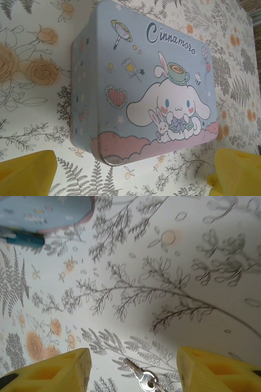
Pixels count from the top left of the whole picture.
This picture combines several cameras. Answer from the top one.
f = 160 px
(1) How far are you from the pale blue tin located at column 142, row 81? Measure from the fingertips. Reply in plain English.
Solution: Straight-line range from the fingertips to the pale blue tin located at column 142, row 81: 6.6 cm.
